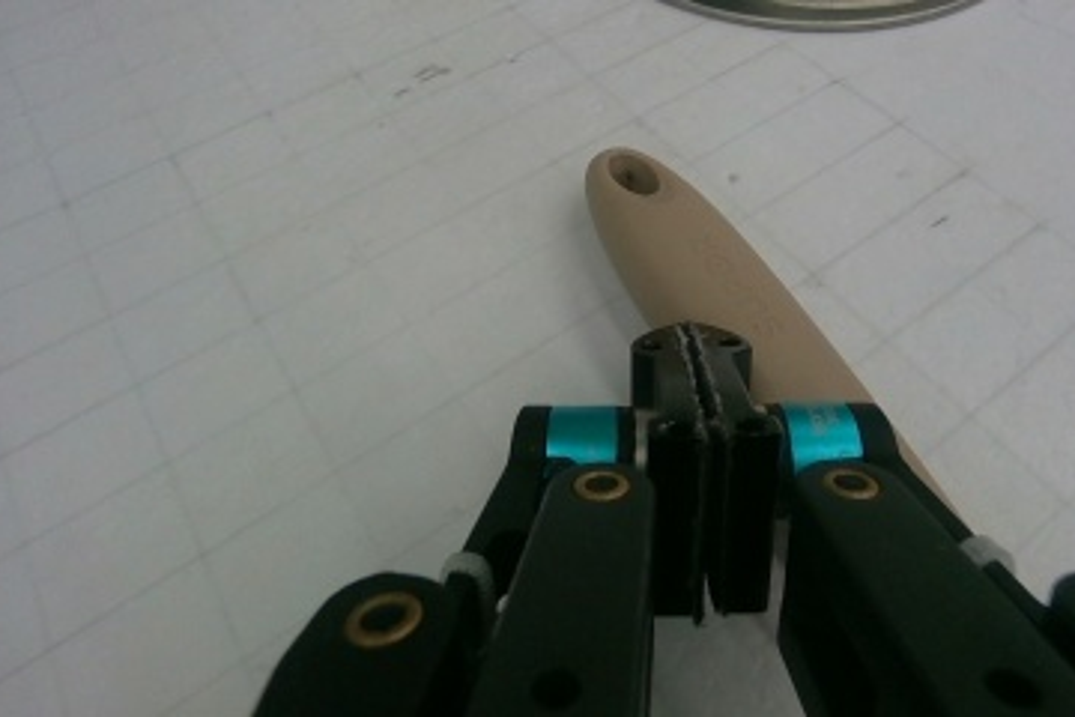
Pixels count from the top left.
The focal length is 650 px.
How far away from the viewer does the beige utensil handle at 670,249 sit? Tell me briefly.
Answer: The camera is 11.6 centimeters from the beige utensil handle at 670,249.
